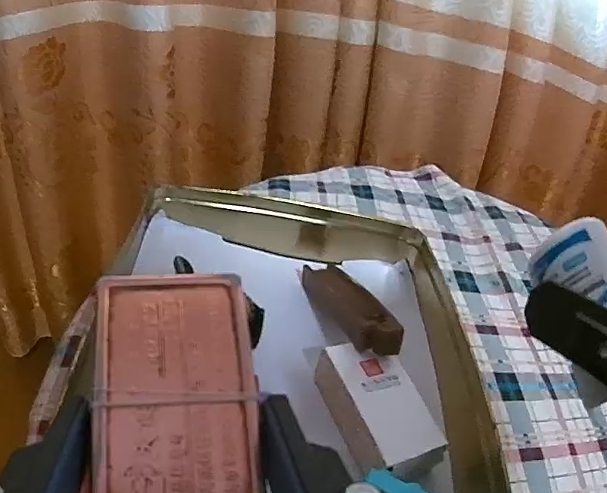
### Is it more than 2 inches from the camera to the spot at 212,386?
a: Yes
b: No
a

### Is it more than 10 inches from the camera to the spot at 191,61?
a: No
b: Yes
b

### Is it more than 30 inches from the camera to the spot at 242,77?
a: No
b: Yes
a

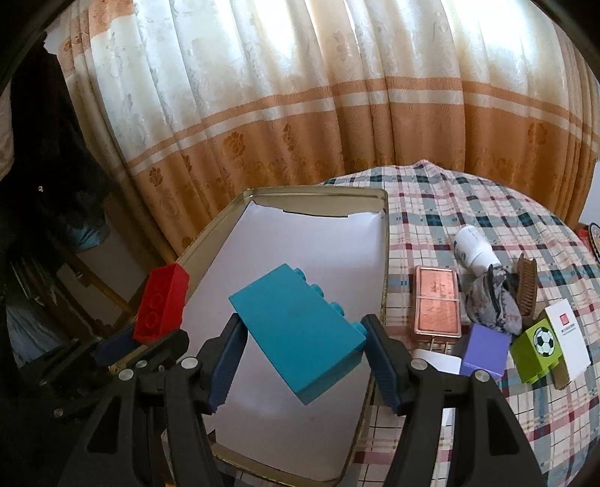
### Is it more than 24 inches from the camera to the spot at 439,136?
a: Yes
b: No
b

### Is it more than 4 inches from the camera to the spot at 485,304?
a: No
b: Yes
b

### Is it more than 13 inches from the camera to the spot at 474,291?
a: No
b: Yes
a

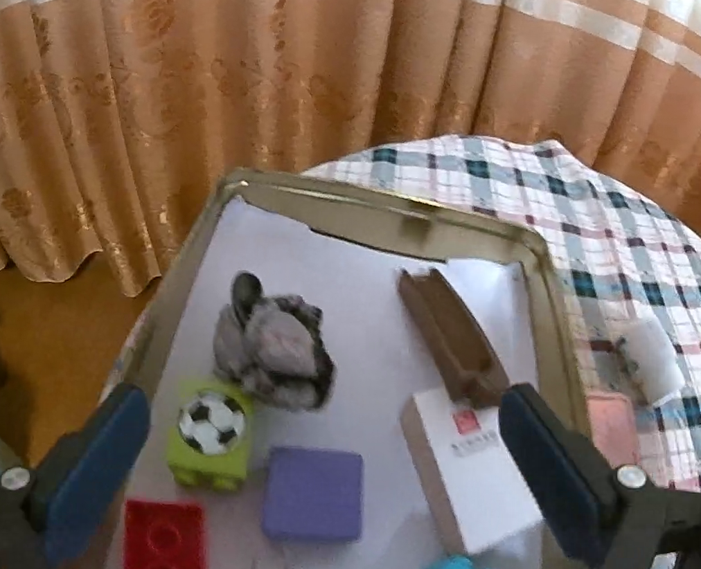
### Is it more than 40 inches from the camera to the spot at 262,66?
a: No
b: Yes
a

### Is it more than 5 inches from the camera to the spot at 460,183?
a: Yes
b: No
a

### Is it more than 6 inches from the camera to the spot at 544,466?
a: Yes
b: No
b

